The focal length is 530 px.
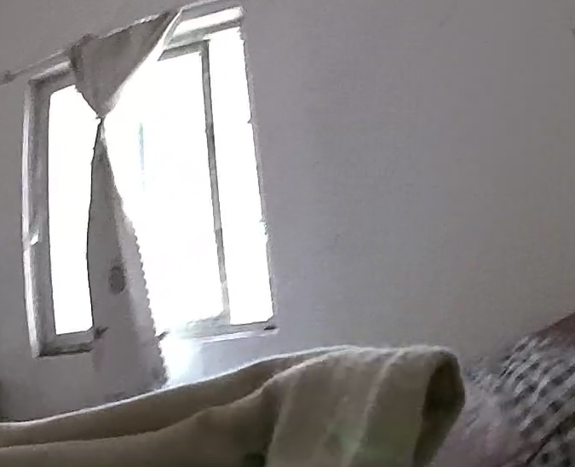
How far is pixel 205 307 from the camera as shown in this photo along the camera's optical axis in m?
1.779

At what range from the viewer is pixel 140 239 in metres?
1.711

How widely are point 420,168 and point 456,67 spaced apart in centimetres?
38.1

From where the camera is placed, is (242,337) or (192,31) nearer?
(242,337)

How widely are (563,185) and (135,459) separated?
5.411 feet

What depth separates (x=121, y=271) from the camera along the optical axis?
168.5 centimetres

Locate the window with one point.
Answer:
(149,185)

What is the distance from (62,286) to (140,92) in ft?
2.615

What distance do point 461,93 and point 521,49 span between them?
0.290 metres

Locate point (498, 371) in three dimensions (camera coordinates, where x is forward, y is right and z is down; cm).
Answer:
(117.4, 51.8, 32.2)

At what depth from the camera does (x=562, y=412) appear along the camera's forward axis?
3.147 ft

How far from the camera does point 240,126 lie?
1.856 m

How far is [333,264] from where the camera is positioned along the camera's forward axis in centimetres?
161.1

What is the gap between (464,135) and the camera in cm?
158.0

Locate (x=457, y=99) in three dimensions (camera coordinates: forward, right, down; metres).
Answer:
(1.604, 0.541, -0.450)

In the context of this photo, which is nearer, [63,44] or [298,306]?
[298,306]

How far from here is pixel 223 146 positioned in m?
1.860
